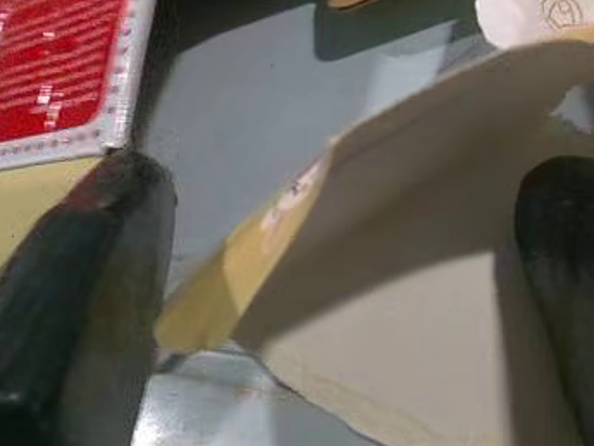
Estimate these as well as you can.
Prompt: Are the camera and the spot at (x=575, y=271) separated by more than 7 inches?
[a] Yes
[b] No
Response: b

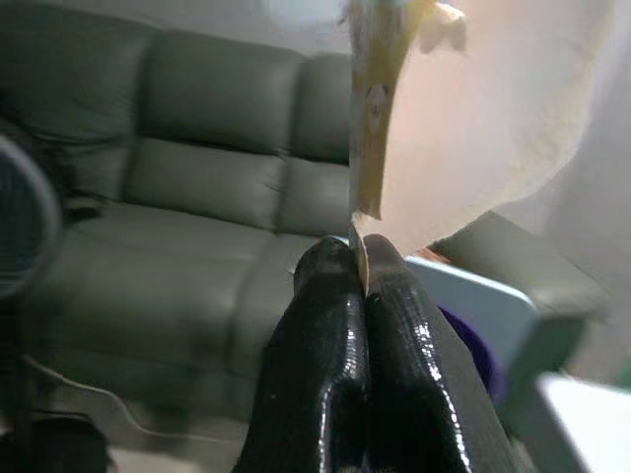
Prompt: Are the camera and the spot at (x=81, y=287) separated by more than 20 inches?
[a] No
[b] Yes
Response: b

